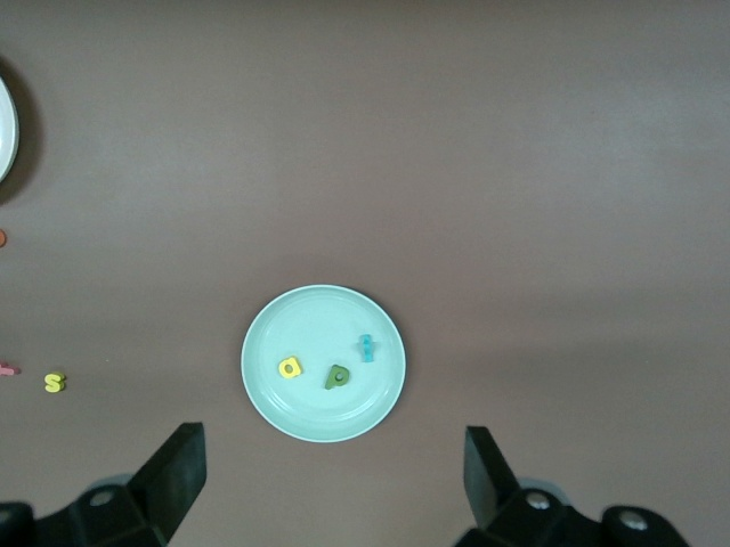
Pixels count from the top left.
[request] is the camera less than 30 inches away from pixel x=160, y=336
[reply] yes
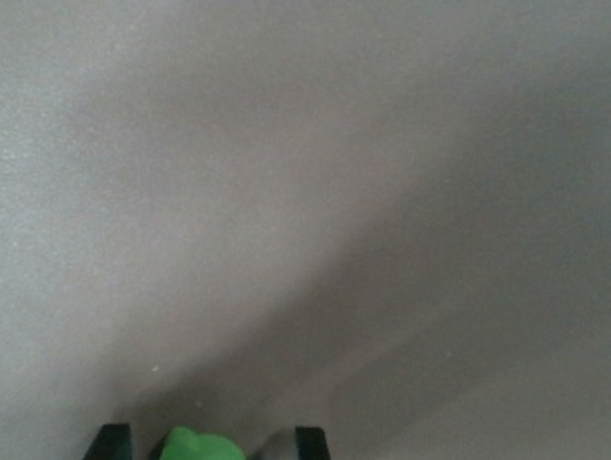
[request] is the camera less than 3 inches away from pixel x=453, y=418
[reply] no
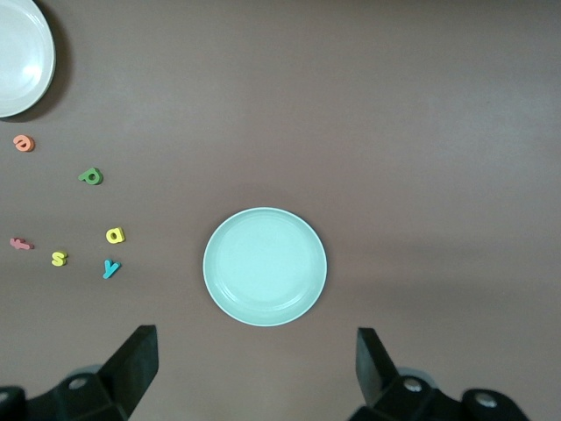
[request] is the camera less than 9 inches away from pixel x=367, y=150
[reply] no
